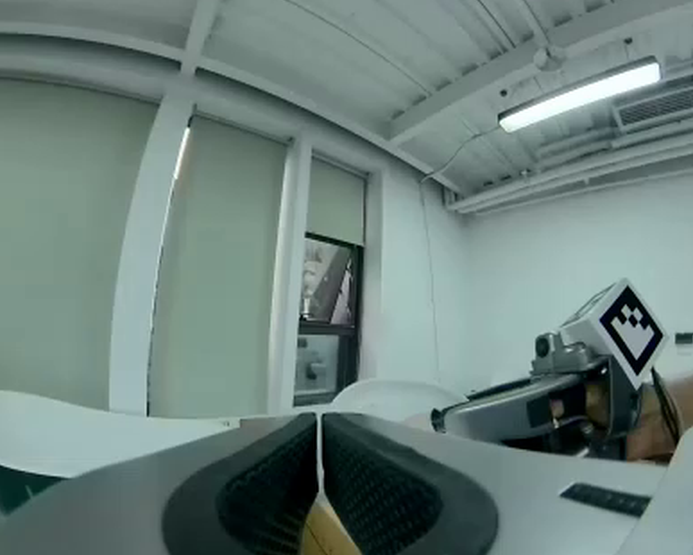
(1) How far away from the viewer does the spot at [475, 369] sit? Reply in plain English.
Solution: The spot at [475, 369] sits 284.0 cm from the camera.
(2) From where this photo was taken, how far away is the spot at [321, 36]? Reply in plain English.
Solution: The depth of the spot at [321, 36] is 136.1 cm.
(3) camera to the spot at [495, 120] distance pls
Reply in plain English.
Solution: The spot at [495, 120] is at a depth of 201.1 cm.
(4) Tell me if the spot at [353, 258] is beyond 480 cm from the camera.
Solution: nope
